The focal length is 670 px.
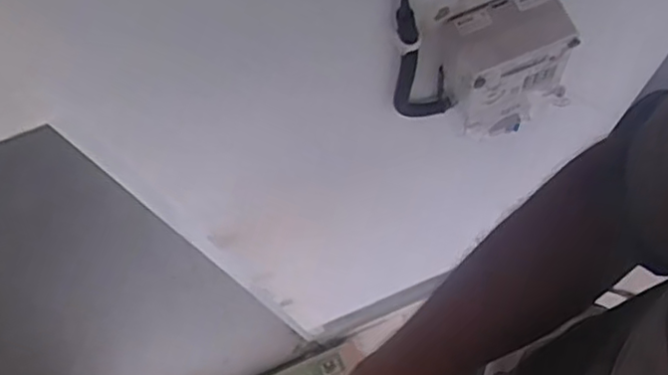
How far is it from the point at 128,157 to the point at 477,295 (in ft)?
1.60

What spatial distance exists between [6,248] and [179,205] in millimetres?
1644

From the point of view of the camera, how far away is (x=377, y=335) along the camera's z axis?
2.62 m

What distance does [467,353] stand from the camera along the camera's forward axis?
0.43 m

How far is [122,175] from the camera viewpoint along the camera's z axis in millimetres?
829

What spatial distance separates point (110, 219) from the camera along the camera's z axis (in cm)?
232.3

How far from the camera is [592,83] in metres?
1.12

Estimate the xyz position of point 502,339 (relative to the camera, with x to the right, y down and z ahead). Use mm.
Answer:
(110, 100, 430)

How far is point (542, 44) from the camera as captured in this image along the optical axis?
749 mm

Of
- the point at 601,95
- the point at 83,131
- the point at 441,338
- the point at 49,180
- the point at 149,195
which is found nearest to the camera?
the point at 441,338

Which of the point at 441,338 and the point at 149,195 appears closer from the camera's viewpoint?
the point at 441,338

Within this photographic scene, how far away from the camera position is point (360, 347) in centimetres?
258.3

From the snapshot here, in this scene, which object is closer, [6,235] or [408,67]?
[408,67]

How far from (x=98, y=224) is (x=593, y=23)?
184.9 cm

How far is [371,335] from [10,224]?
4.265 ft

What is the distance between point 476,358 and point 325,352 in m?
2.18

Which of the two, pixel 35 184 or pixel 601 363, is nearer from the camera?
pixel 601 363

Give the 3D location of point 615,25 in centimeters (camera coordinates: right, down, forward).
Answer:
(41.8, -24.1, 96.7)

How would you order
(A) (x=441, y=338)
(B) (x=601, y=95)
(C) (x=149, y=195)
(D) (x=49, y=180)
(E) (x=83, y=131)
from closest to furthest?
1. (A) (x=441, y=338)
2. (E) (x=83, y=131)
3. (C) (x=149, y=195)
4. (B) (x=601, y=95)
5. (D) (x=49, y=180)

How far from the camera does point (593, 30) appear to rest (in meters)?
0.94

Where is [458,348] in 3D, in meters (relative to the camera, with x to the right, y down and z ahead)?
(0.081, 0.105, 0.431)

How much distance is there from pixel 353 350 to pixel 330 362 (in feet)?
0.34

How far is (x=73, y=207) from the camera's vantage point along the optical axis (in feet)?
7.52
